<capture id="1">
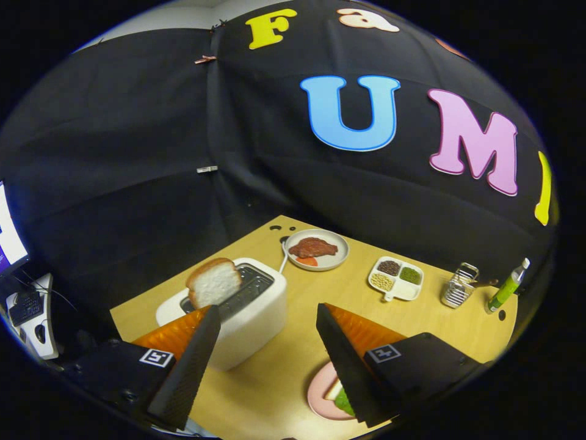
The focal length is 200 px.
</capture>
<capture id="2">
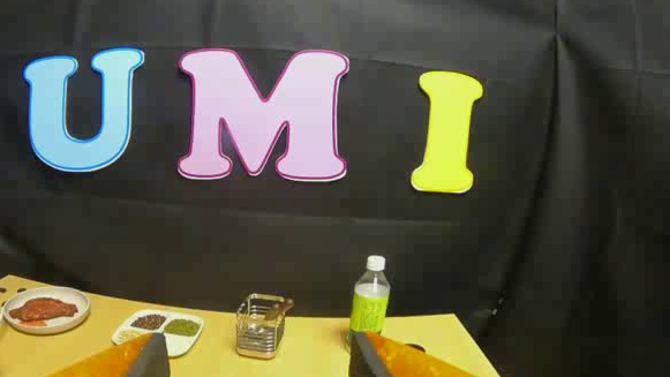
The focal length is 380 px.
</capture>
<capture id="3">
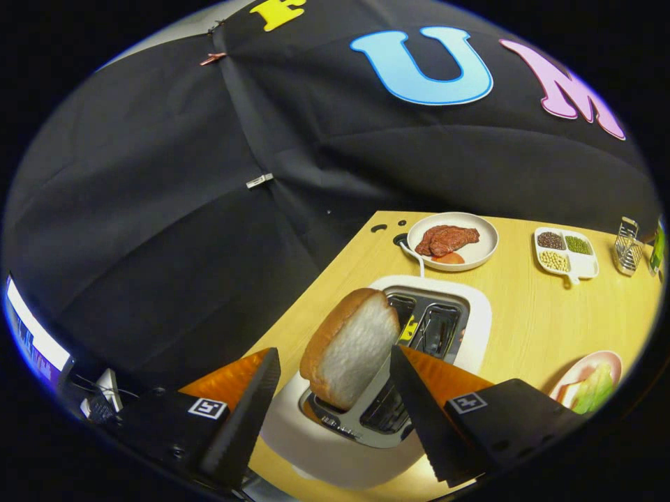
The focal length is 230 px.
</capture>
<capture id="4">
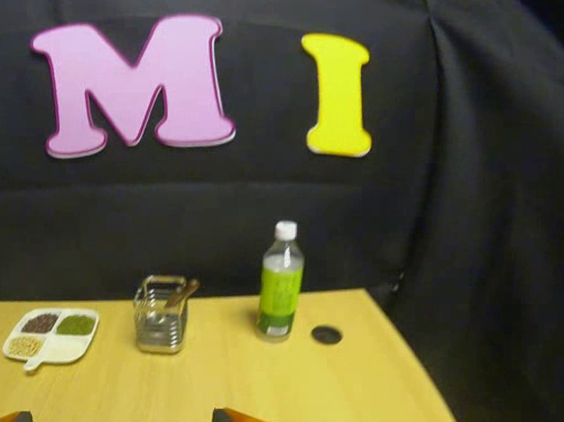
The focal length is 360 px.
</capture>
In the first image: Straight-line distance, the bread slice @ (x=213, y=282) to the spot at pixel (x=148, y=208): 71.0 cm.
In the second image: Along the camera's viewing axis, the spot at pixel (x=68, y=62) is 69.7 cm out.
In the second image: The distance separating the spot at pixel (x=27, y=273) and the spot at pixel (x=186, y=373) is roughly 65.6 cm.
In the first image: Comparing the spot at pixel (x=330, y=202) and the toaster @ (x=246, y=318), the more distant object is the spot at pixel (x=330, y=202).
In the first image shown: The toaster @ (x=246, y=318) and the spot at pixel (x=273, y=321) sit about 8.8 cm from each other.
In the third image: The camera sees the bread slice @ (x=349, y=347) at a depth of 11.2 cm.
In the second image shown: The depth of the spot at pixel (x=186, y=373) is 52.3 cm.
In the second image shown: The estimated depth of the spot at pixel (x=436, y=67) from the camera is 83.3 cm.
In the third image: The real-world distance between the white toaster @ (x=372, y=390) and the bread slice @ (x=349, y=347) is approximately 5.1 cm.
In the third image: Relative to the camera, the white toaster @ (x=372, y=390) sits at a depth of 12.2 cm.
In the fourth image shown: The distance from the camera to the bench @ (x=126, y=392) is 40.2 cm.
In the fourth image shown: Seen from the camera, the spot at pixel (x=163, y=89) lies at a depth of 62.9 cm.
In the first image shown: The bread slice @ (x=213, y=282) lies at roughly 24.1 cm from the camera.
